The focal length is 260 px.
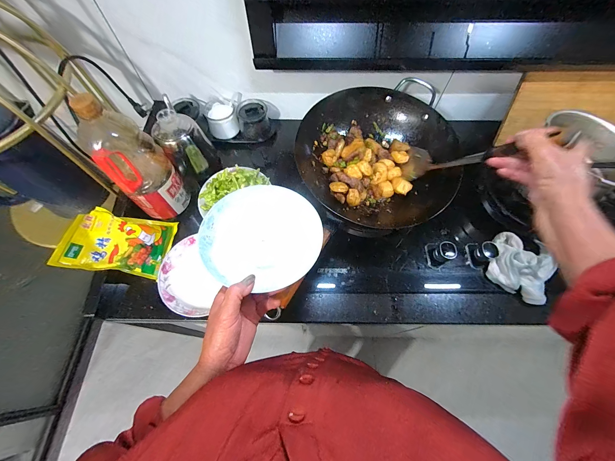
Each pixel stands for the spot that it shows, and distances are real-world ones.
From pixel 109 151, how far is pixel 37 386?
4.339 ft

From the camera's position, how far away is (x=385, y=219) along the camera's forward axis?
579 mm

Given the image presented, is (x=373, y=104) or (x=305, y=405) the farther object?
(x=373, y=104)

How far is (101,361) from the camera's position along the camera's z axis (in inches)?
48.32

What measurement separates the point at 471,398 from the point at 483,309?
2.772 feet

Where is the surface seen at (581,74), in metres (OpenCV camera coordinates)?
(0.654, -0.372, 0.623)

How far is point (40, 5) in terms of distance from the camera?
531 mm

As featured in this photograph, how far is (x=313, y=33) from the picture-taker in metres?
0.53

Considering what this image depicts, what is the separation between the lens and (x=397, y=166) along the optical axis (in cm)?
59.5

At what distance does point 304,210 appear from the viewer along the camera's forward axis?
387 mm

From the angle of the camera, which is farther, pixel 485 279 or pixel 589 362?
pixel 485 279

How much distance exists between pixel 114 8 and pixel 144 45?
7.5cm

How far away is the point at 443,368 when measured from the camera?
1.16 m

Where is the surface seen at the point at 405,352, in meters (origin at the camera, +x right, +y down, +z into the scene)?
(0.444, 0.552, 1.185)

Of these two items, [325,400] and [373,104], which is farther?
[373,104]

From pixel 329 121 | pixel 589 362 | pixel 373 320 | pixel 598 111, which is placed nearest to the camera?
pixel 589 362

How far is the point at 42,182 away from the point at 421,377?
1.50 m

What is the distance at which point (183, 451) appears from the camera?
18.5cm

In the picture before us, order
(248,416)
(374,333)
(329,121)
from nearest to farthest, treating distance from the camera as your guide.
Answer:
(248,416) → (329,121) → (374,333)

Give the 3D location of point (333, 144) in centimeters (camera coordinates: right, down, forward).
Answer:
(5.9, -19.3, 58.5)

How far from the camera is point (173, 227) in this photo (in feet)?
2.04

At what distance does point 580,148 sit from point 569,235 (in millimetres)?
115

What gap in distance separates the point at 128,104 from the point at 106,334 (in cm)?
111.9
